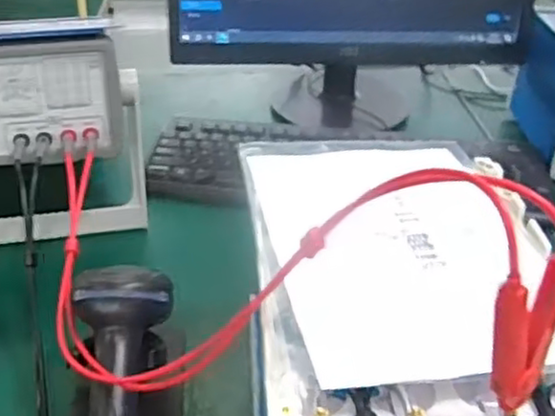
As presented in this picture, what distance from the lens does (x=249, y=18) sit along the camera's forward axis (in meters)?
0.820

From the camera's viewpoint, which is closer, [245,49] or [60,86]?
[60,86]

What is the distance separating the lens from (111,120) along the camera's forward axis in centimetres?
59.4

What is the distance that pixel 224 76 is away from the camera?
3.361 ft

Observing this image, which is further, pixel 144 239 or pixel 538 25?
pixel 538 25

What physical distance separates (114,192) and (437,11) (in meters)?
0.433

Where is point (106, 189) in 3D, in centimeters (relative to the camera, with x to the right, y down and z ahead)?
(-18.5, -2.0, 72.9)

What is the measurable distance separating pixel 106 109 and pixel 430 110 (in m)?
0.522

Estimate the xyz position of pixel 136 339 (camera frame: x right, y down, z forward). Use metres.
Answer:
(-0.092, 0.085, 0.444)

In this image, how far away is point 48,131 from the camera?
0.586 m

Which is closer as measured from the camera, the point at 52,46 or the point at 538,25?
the point at 52,46

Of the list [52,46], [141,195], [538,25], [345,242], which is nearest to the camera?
[345,242]

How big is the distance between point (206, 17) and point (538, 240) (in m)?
0.520

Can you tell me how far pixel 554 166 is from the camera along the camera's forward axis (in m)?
0.762

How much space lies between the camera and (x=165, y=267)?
0.673m

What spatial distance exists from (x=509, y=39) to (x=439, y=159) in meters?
0.406

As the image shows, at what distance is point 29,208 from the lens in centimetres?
51.9

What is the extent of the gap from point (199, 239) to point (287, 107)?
33.8cm

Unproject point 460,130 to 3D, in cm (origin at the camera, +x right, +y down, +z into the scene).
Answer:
(24.4, -10.5, 92.4)

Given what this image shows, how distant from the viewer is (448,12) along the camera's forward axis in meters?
0.817

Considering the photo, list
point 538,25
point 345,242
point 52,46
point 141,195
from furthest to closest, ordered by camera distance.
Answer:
point 538,25 > point 141,195 > point 52,46 > point 345,242

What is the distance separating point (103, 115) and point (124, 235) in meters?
0.139

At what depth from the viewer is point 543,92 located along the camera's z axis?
0.801 meters
